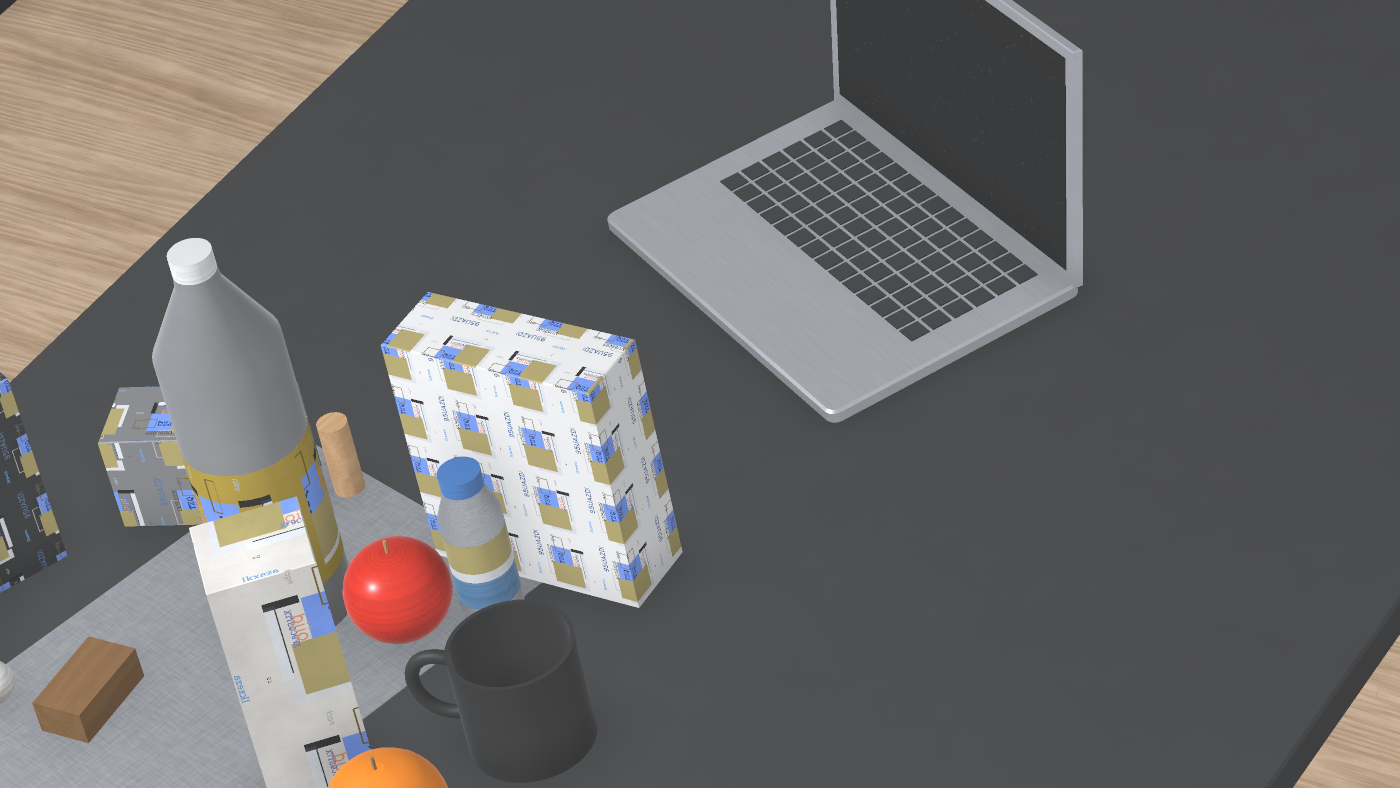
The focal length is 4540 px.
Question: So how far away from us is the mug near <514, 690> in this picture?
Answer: 9.6ft

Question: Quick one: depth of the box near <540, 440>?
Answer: 10.0ft

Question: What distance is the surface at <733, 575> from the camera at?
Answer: 10.2ft

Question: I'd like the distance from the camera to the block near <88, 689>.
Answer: 10.1ft

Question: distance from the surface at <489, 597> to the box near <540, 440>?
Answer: 0.4ft

